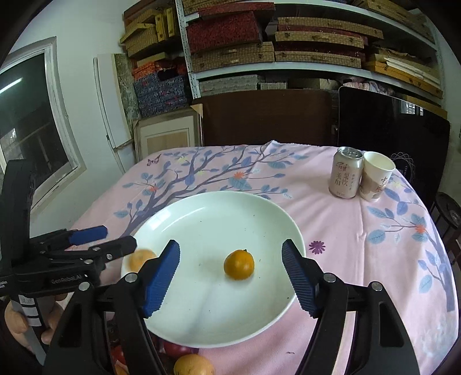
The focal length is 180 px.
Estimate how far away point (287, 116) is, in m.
0.95
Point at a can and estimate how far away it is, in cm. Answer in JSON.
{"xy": [348, 159], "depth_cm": 26.6}
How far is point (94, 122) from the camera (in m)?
0.95
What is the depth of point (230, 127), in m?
1.09
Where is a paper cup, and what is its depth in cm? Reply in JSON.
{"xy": [378, 167], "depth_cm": 23.2}
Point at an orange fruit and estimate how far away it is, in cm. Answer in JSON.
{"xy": [239, 263], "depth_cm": 19.5}
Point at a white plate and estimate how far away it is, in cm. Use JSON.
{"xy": [207, 309], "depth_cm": 18.2}
